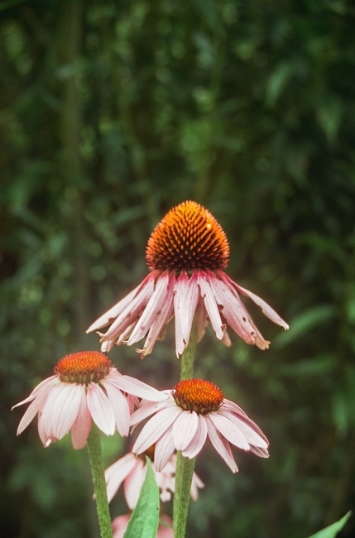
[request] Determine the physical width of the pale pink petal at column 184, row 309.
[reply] 0.9 centimetres
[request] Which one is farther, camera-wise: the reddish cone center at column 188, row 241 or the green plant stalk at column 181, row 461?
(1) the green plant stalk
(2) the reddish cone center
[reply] 2
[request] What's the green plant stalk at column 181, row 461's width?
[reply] 0.6 centimetres
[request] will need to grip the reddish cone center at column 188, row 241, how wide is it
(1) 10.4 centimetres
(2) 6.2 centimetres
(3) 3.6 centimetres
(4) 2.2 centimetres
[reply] 3
